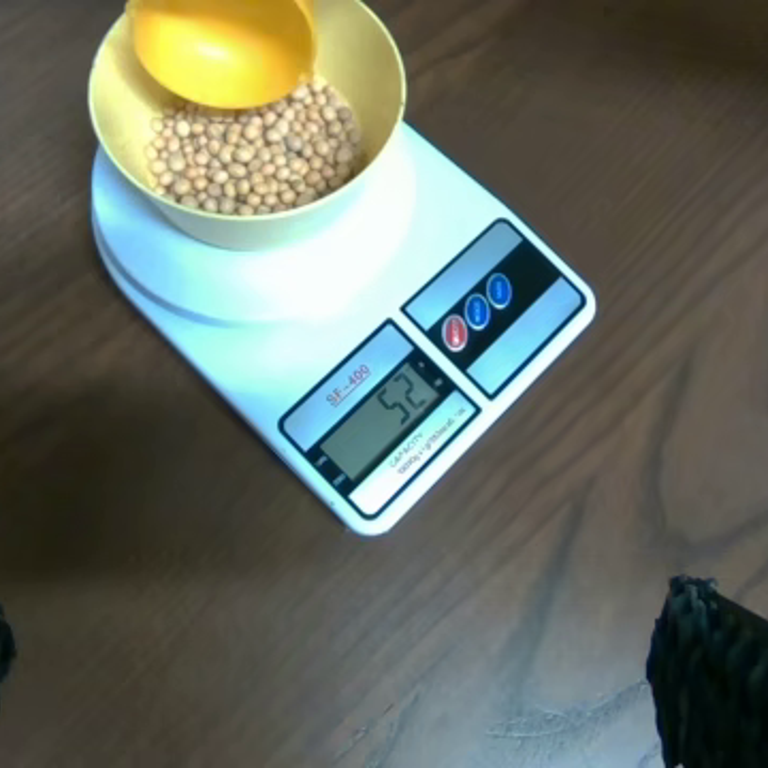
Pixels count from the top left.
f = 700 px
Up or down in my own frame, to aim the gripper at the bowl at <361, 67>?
Up
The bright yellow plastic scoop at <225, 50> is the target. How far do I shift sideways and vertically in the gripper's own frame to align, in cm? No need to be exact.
Left 4 centimeters, then up 7 centimeters
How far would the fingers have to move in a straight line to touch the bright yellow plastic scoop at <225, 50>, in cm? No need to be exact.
24 centimeters
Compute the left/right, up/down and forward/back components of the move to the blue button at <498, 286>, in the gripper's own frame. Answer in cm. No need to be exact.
Right 7 centimeters, then down 2 centimeters, then forward 22 centimeters
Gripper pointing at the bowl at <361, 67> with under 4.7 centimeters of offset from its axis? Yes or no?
No
